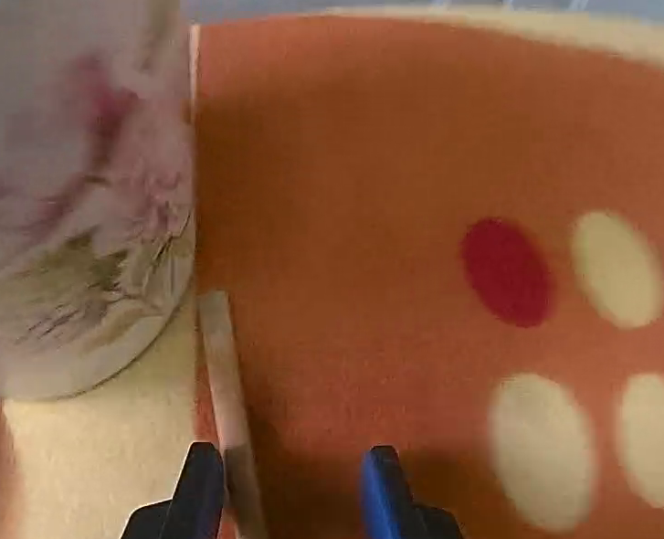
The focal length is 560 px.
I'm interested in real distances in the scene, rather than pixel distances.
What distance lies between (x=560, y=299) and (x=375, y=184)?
6.6 centimetres

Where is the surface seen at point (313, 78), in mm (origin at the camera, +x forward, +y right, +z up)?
(199, -6, 70)

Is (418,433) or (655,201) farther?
(655,201)

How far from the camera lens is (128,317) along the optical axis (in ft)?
0.408

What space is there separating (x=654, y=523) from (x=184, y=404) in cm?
13.1

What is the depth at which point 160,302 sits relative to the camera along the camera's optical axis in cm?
13.7

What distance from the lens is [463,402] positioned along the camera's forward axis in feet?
0.459

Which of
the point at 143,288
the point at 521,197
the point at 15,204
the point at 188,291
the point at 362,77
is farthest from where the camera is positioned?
the point at 362,77

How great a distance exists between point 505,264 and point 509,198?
2.5 centimetres

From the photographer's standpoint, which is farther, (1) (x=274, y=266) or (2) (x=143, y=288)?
(1) (x=274, y=266)

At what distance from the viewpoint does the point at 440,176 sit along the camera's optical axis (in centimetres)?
17.7

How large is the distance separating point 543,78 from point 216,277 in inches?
6.03

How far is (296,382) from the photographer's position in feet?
0.461

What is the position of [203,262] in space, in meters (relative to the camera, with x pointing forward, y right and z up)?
(0.157, -0.036, 0.002)

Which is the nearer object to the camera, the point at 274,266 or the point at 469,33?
the point at 274,266

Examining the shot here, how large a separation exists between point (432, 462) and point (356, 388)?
27 millimetres

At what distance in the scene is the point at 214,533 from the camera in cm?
9.7

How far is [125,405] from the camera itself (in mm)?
135

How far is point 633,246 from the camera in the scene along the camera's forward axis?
16.9 centimetres

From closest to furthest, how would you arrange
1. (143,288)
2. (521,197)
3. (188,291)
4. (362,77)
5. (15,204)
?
(15,204) → (143,288) → (188,291) → (521,197) → (362,77)

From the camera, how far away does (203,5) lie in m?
0.450

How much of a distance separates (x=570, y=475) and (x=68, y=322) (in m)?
0.126

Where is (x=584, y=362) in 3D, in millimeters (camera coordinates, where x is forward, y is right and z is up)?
(147, 72, -25)
